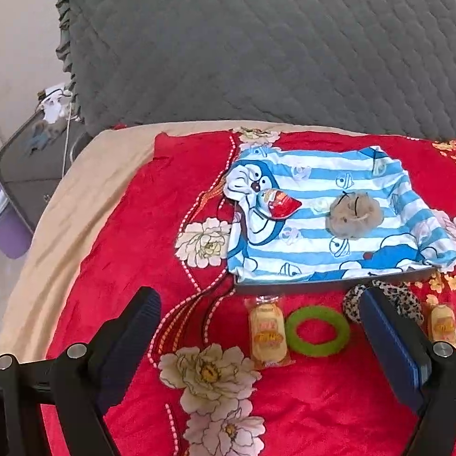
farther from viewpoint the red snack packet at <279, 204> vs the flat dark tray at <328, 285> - the red snack packet
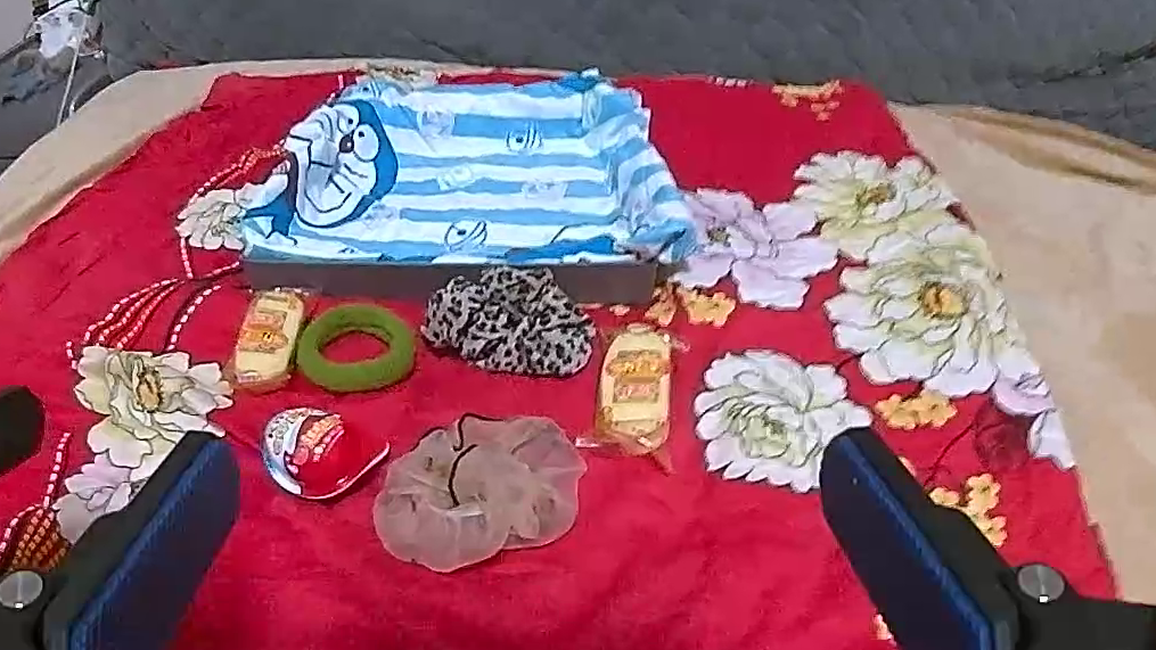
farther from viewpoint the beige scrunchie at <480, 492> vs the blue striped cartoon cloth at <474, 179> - the blue striped cartoon cloth
